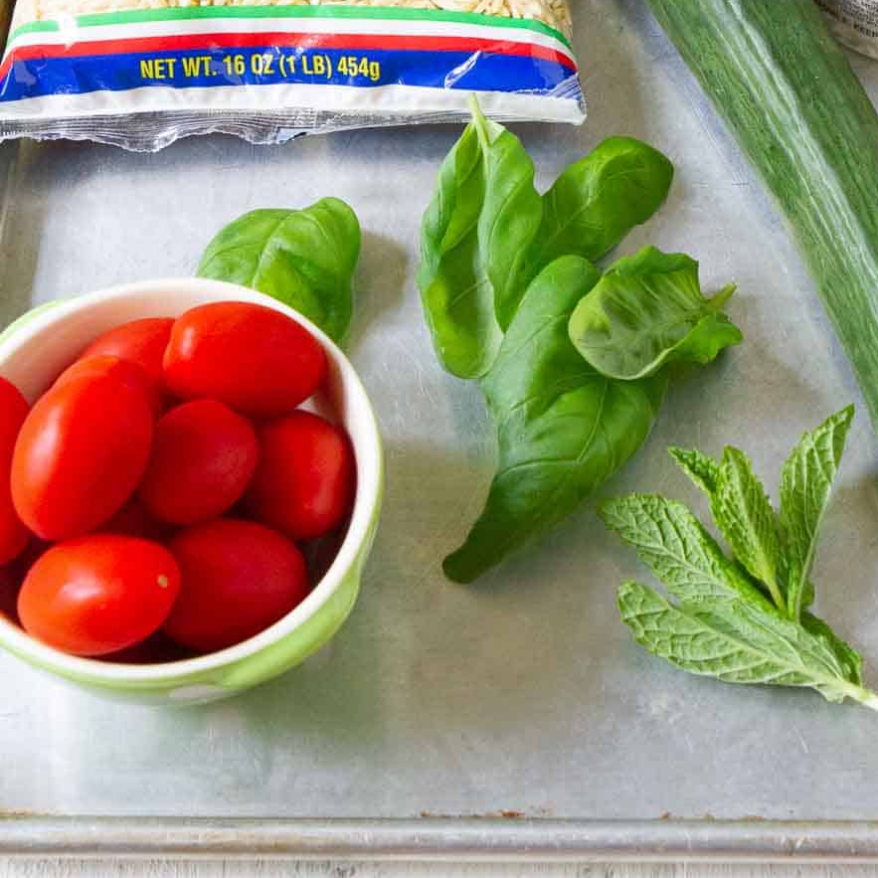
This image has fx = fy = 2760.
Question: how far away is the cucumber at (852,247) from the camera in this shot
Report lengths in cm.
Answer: 67.3 centimeters

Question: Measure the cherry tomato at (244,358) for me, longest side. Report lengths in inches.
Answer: 1.4 inches

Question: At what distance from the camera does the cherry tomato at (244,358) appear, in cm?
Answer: 61.9 centimeters

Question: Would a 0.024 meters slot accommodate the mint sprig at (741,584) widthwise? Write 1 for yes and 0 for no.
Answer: 0

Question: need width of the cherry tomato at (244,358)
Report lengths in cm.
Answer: 2.4 centimeters

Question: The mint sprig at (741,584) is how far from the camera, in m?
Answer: 0.632 meters

